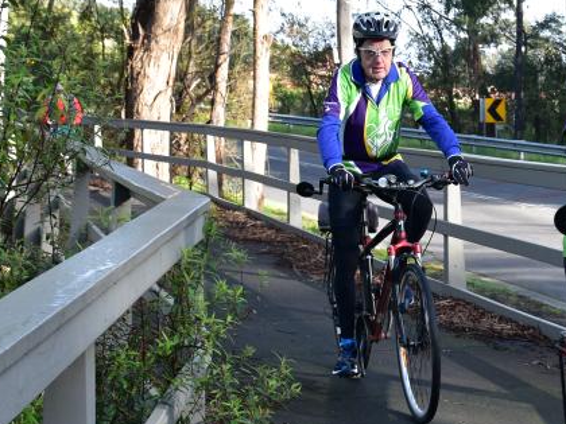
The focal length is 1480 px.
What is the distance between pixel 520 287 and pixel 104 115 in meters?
7.91

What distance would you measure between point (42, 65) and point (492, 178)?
4241mm

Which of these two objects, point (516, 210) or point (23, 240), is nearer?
point (23, 240)

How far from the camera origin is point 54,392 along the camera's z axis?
2.76 metres

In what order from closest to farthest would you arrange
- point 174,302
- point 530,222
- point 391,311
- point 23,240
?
point 174,302, point 23,240, point 391,311, point 530,222

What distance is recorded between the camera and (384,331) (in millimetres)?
7509

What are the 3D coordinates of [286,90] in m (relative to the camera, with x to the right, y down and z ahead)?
(0.20, -6.24, 76.82)

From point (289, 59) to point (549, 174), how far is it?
195 ft

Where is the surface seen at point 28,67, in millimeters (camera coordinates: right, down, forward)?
(-935, -535, 5688)

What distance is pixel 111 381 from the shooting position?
15.2ft

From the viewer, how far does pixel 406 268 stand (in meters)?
7.23

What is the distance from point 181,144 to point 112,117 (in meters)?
22.0

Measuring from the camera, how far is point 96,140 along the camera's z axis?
6587mm

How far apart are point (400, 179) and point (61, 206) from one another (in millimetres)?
1818

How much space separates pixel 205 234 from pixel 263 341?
360cm

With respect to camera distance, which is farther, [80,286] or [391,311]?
[391,311]

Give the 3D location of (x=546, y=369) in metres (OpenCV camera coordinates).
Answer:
(1.43, 0.86, 7.95)

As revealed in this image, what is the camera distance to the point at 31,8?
6.09m

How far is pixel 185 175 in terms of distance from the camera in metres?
28.7

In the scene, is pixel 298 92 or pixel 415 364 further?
pixel 298 92

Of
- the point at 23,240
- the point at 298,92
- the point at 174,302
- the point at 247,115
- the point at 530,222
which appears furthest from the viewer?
the point at 298,92

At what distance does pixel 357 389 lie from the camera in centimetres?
756

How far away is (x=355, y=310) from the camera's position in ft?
25.2
